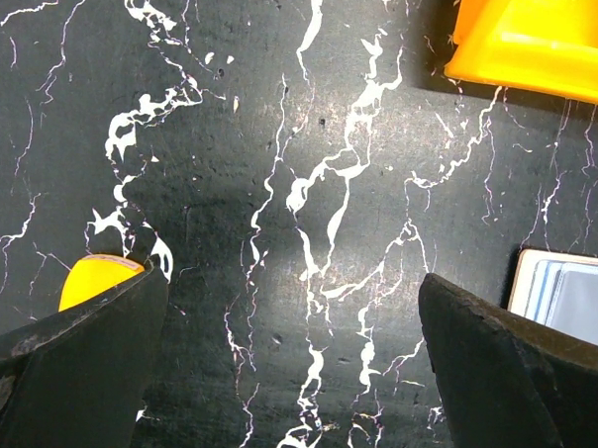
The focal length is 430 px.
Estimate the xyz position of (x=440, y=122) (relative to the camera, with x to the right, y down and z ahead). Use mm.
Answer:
(84, -61, 256)

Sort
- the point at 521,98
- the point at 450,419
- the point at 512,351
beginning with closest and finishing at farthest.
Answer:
the point at 512,351
the point at 450,419
the point at 521,98

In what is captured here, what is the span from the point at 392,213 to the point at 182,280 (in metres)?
0.133

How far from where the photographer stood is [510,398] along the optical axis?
0.281ft

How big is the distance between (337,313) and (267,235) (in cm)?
6.6

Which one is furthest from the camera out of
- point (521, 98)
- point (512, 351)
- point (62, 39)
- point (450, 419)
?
point (521, 98)

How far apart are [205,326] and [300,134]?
0.130 metres

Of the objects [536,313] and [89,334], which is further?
[536,313]

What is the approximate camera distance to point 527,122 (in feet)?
0.856

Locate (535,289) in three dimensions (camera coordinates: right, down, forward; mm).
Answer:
(148, 41, 266)

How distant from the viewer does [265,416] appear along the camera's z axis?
0.273m

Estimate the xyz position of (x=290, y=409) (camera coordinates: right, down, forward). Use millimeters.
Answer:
(-5, 120, 273)

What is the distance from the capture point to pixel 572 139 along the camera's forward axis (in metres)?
0.265

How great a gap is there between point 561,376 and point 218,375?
0.229 m

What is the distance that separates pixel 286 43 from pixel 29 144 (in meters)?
0.156

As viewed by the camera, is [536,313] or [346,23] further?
[536,313]

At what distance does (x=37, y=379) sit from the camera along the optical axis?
7.5 cm

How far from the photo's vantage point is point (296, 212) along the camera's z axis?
256mm

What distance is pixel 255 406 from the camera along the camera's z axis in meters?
0.271

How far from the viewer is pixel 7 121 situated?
23.5 centimetres

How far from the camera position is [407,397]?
279mm

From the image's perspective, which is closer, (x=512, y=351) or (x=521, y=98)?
(x=512, y=351)
